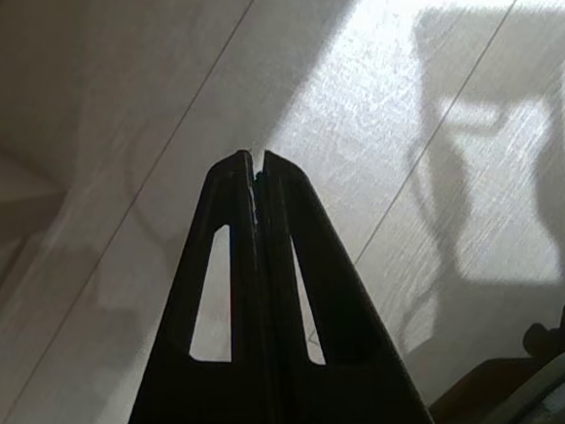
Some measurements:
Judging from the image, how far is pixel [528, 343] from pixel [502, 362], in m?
~0.029 m
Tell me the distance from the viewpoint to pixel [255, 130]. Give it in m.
Roughly 0.561 m.
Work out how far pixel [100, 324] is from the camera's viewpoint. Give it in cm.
Approximately 55.9 cm.
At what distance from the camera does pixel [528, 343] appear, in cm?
Depth: 60.6 cm.
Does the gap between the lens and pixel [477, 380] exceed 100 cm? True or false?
False
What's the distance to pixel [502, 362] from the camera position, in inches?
About 23.8 in from the camera.
